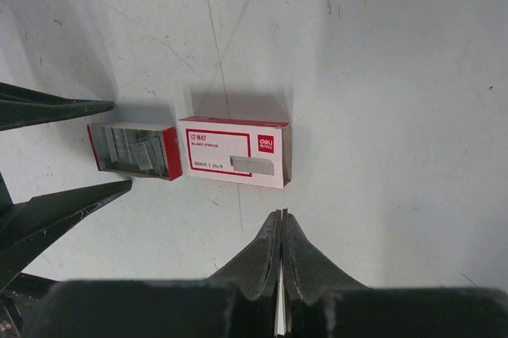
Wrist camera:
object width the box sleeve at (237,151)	0.04 metres
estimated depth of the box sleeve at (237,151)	0.19 metres
